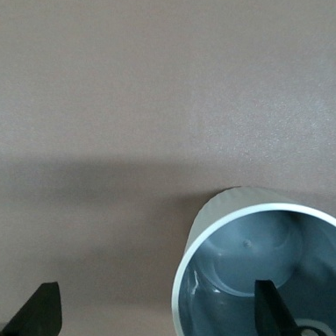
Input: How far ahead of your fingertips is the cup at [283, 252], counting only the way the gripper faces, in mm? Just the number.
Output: 52
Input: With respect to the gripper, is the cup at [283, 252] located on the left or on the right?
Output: right
